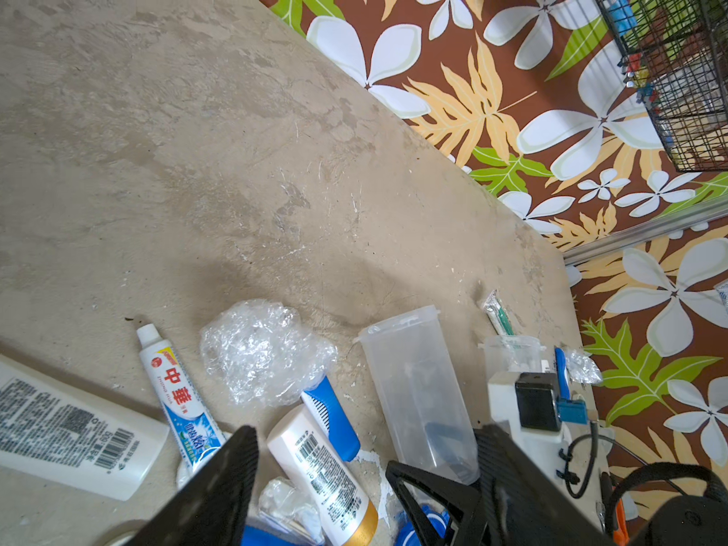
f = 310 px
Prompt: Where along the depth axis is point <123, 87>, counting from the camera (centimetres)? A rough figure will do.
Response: approx. 27 cm

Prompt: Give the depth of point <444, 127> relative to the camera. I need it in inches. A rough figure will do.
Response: approx. 22 in

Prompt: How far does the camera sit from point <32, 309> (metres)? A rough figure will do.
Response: approx. 0.20 m

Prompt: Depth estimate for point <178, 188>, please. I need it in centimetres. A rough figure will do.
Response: approx. 27 cm

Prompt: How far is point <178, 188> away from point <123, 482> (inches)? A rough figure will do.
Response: approx. 8 in

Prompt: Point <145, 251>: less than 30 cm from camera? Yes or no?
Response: yes

